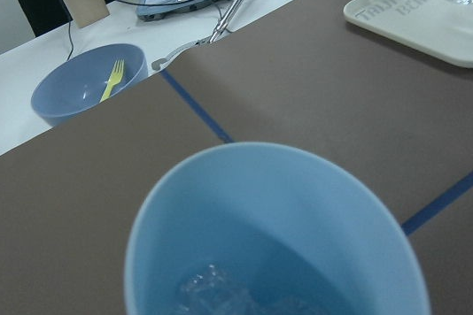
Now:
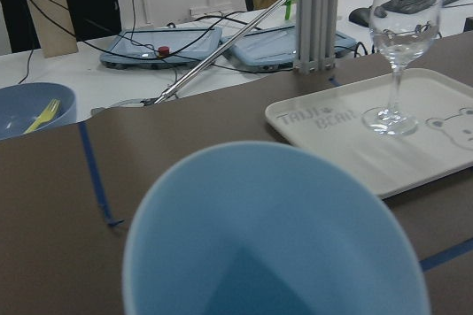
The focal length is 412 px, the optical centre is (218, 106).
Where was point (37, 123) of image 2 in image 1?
[110, 87]
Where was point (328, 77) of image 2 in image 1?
out of view
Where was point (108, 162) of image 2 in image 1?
[208, 98]
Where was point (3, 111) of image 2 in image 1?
[75, 83]
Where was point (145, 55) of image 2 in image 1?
out of view
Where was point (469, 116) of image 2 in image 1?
out of view
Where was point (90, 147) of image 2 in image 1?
[184, 89]
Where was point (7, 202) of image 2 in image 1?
[132, 155]
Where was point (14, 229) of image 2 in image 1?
[153, 175]
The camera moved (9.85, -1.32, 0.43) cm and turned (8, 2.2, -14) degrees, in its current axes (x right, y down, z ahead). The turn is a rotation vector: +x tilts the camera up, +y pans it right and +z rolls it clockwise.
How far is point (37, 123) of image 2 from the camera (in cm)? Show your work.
In image 1: (110, 87)
Lens distortion: small
Corrected for the turn = (110, 87) rotated by (-8, -2.2, 14) degrees = (94, 116)
Disparity in x = 94 - 37 = 57 px
Pixels from centre = 94 - 218 = -124 px
Depth = (focal length * move right - pixels from centre * move ahead) / disparity = (412 * 9.85 - (-124) * 0.43) / 57 = (4058.2 - (-53.32)) / 57 = 4111.52 / 57 = 72.1 cm
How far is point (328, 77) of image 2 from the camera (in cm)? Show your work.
In image 1: out of view, so can't triangulate
Estimated depth ≈ 67.5 cm
